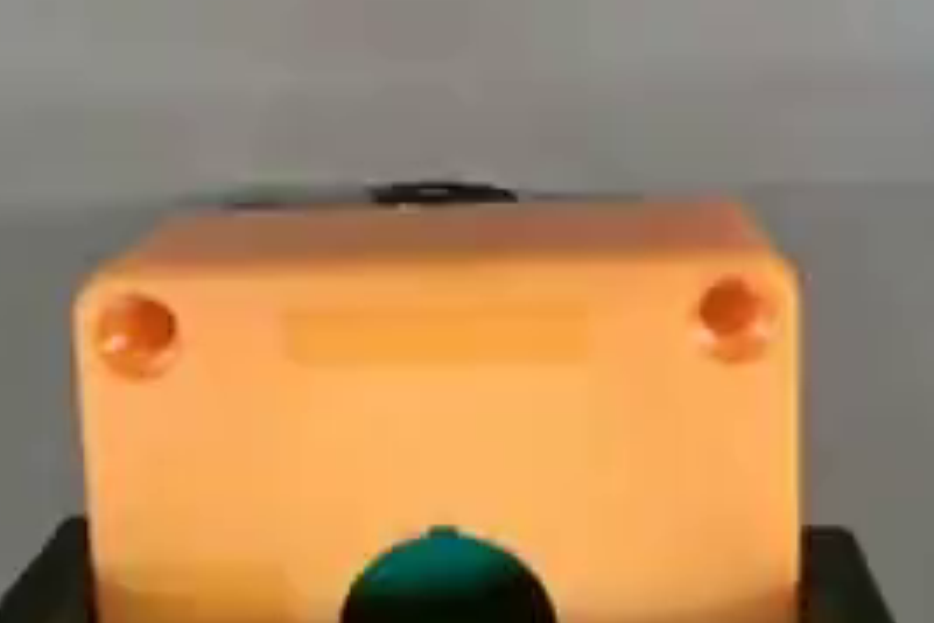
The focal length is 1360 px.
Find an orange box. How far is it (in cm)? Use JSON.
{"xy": [327, 393], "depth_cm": 13.1}
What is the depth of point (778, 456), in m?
0.132
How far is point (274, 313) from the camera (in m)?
0.130
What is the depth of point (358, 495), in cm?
13.2
